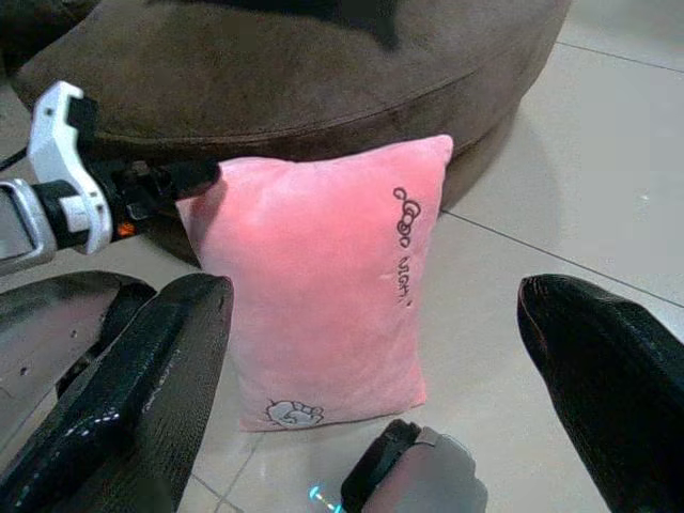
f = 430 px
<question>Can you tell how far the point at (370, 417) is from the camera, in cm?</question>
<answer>56 cm</answer>
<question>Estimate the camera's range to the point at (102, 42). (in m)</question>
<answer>0.46 m</answer>
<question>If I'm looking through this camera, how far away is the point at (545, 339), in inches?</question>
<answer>4 in</answer>
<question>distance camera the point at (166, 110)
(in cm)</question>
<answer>42 cm</answer>
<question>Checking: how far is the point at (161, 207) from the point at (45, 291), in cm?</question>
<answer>12 cm</answer>
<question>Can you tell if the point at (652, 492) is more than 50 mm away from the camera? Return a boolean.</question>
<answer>True</answer>
